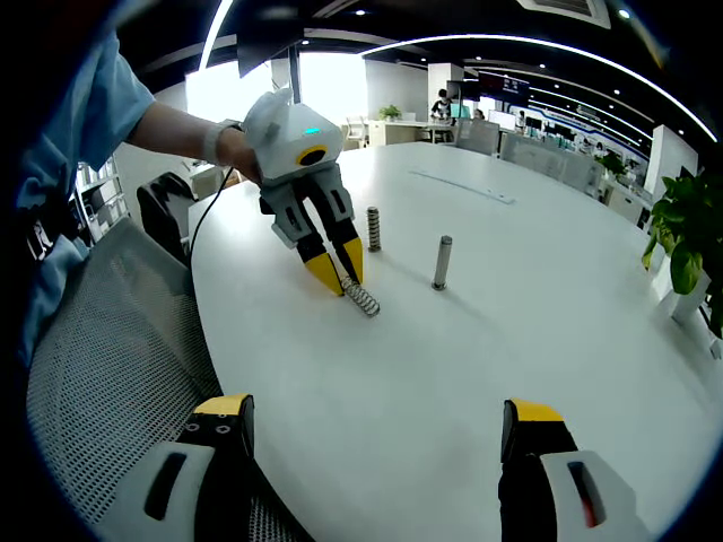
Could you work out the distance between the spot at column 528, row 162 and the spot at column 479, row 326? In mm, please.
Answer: around 1049mm
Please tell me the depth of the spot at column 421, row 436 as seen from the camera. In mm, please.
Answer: around 141mm
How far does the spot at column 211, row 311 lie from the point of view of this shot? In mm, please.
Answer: around 238mm
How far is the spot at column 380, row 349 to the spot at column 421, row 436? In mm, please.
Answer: around 82mm
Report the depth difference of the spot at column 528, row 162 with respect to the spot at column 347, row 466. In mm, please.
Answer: around 682mm
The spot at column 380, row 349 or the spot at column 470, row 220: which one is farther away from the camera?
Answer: the spot at column 470, row 220
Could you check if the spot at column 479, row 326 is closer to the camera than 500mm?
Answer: yes
